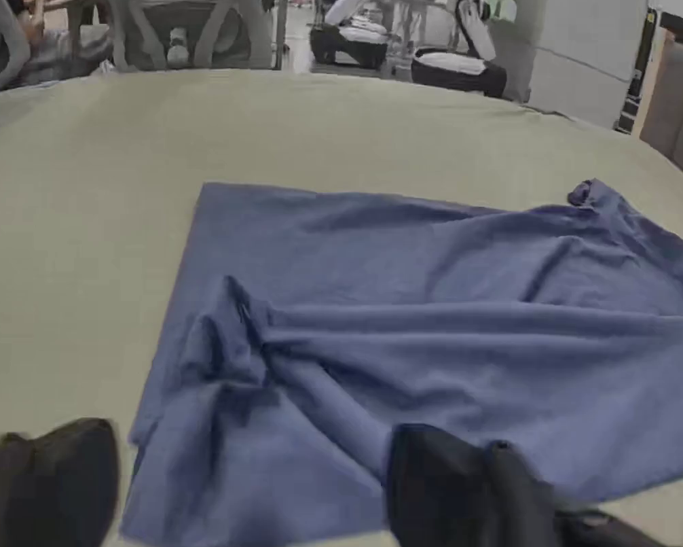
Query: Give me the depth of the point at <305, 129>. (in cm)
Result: 53.8 cm
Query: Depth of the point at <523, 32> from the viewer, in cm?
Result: 260.5 cm
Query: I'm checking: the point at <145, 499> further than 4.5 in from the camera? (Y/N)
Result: Y
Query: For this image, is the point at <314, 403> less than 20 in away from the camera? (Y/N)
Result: Y
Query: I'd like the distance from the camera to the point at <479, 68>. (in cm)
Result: 247.1 cm
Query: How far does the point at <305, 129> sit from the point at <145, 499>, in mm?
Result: 505 mm
